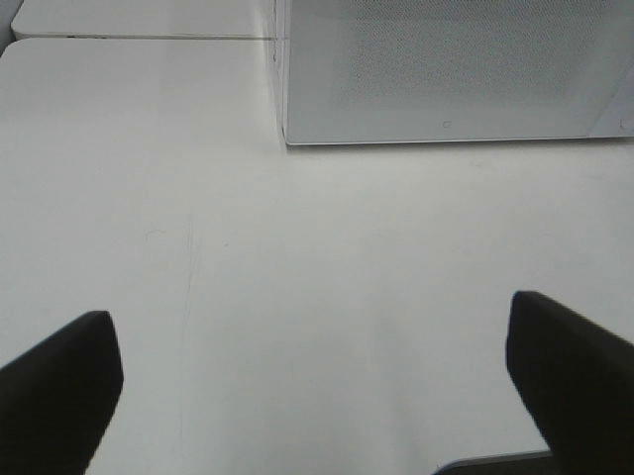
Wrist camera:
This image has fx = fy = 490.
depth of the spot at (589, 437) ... 9.1 centimeters
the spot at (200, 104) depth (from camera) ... 58.3 centimeters
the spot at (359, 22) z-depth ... 42.7 centimeters
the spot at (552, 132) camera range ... 55.8 centimeters
